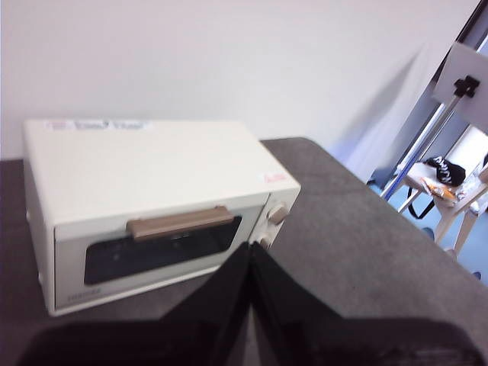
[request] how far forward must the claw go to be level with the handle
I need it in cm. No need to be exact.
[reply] ~28 cm
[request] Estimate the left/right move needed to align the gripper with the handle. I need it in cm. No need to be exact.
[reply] 10 cm to the left
